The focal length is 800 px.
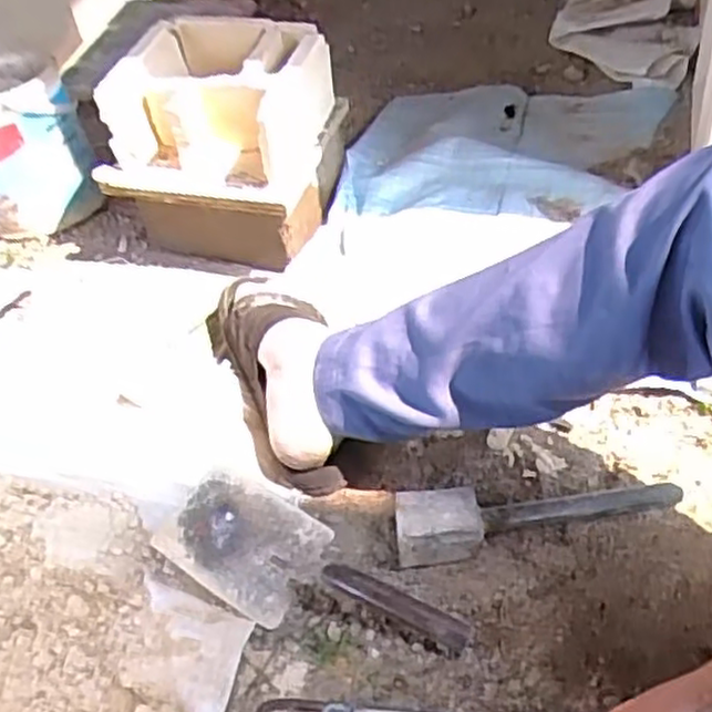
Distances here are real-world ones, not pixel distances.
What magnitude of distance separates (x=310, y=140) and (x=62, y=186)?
351 mm

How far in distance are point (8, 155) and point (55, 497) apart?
470mm

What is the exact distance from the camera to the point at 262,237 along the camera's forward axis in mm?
973

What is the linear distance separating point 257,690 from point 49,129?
745 mm

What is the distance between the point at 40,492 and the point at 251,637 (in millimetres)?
279

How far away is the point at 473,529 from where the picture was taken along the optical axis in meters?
0.690

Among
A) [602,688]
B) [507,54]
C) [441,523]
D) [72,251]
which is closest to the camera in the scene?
[602,688]

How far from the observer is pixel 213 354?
0.911 meters

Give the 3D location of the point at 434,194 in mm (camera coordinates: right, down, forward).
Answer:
(106, -213, 1060)

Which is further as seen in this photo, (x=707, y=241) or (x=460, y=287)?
(x=460, y=287)

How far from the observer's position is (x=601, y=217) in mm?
591

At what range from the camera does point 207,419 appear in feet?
2.829

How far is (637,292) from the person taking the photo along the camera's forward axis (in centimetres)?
54.5

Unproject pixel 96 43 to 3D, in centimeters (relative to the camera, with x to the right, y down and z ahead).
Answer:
(-40.7, -49.6, 134.4)

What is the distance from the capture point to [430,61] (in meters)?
1.315

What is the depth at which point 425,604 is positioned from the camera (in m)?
0.679

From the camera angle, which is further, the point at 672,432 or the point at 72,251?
the point at 72,251

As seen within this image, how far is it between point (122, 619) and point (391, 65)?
965 mm

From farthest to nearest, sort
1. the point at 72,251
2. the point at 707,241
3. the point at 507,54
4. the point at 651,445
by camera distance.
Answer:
1. the point at 507,54
2. the point at 72,251
3. the point at 651,445
4. the point at 707,241

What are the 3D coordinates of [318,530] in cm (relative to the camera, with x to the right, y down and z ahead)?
(-3.4, 16.4, 74.7)

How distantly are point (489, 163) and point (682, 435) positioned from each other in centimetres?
47.2

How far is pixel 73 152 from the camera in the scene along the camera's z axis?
1094mm

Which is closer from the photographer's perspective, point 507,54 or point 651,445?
point 651,445
